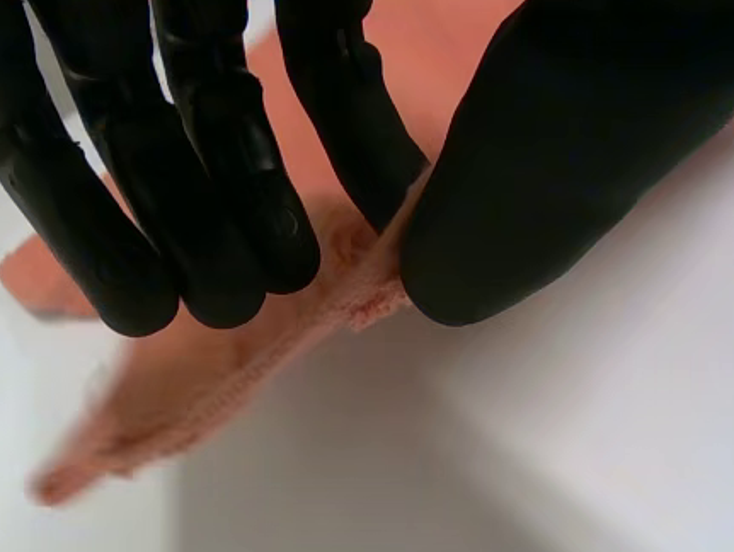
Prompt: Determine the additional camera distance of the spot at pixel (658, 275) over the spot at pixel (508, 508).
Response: About 31 mm

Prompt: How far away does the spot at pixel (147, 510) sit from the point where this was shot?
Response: About 215 mm

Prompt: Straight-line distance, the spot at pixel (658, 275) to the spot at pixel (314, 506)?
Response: About 118 mm

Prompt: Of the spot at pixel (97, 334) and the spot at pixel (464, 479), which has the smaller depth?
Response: The spot at pixel (464, 479)

